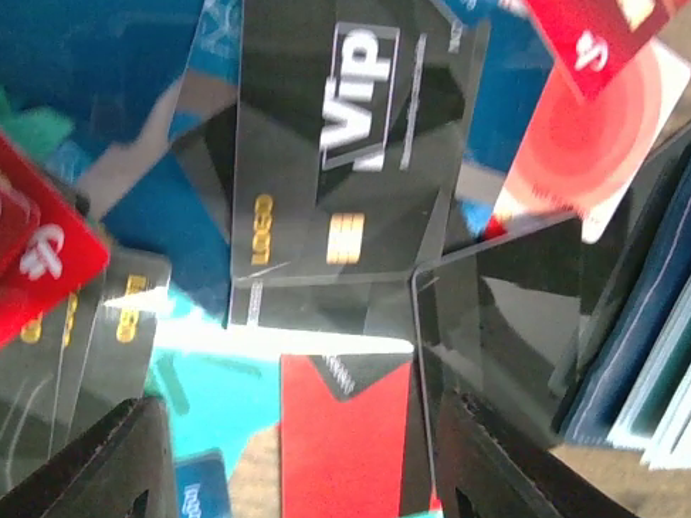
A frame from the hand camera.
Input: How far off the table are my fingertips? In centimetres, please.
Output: 4.5cm
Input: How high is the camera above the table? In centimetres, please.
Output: 12.1cm
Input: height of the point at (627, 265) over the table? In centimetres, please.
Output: 0.0cm
